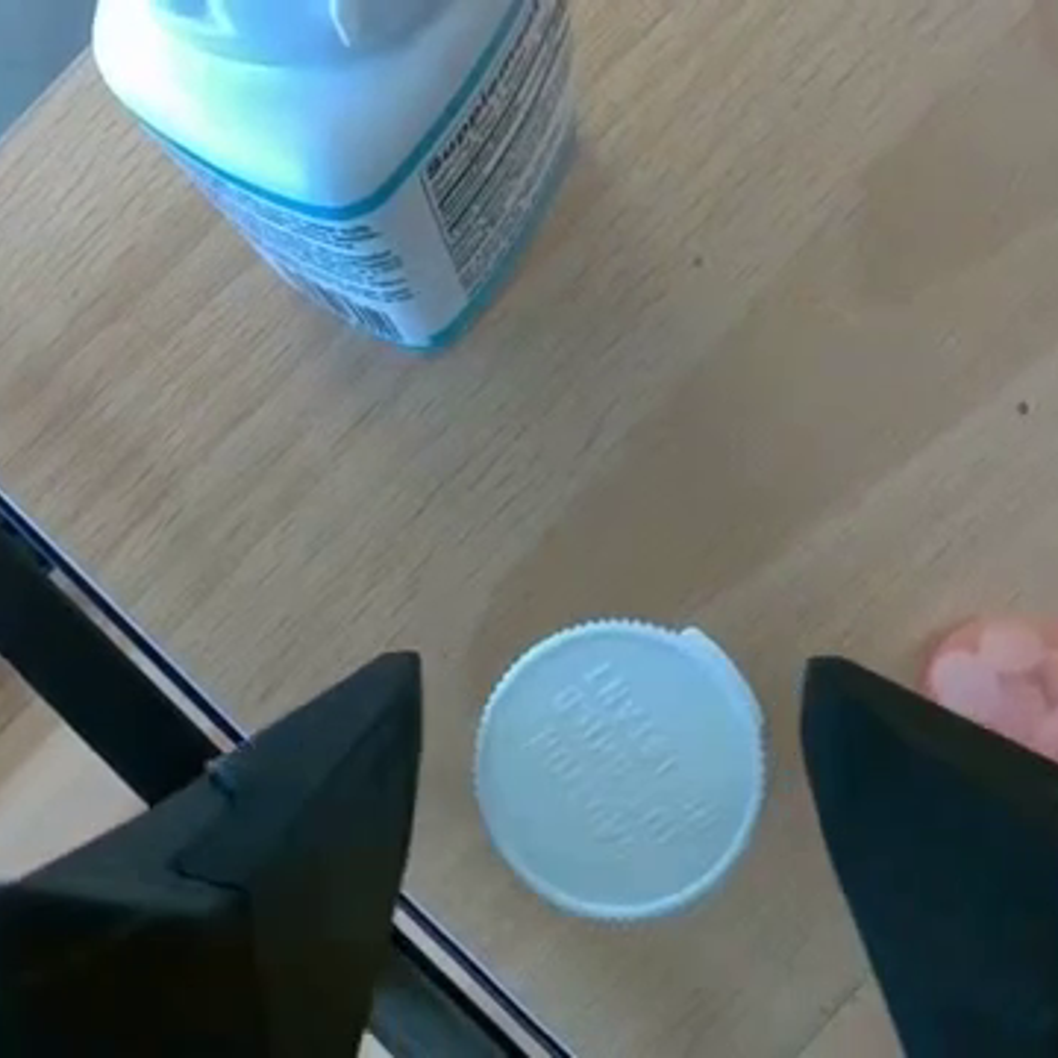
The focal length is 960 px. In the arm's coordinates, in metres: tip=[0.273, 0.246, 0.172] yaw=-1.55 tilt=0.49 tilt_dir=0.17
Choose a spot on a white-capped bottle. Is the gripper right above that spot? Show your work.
White-capped bottle: at (357, 119)
Going straight down, the gripper lands at: (632, 702)
Offset right in the image ≈ -0.026 m
Offset up in the image ≈ 0.058 m
Image right, in the arm's axes = (cos(yaw), sin(yaw)) = (cos(-1.55), sin(-1.55)) = (0.021, -1.000)
Image up, in the arm's axes = (-sin(yaw), cos(yaw)) = (1.000, 0.021)
Move = offset right × image right + offset up × image up = -0.026 × (0.021, -1.000) + 0.058 × (1.000, 0.021) = (0.057, 0.027) m
Goal = tip + move = (0.273, 0.246) + (0.057, 0.027) = (0.330, 0.273) m
Length of the move = √(0.057² + 0.027²) = 0.063 m
Lined up (within 0.02 m)? 0.063 ≥ 0.02, so no
